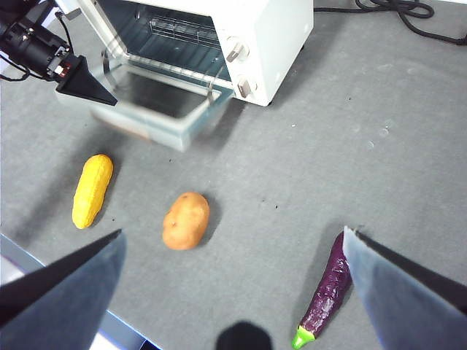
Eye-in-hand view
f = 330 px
What does the arm have to do, in the gripper's frame, to bring its fingertips to the eggplant at (336, 280)? Measure in m. -> right by 0.125, down by 0.207, forward by 0.229
The gripper must shift which way to line up with the potato at (187, 218), left or right? -> left
I want to know how far the potato at (187, 218) is from the camera. Measure in m. Number only. -> 0.479
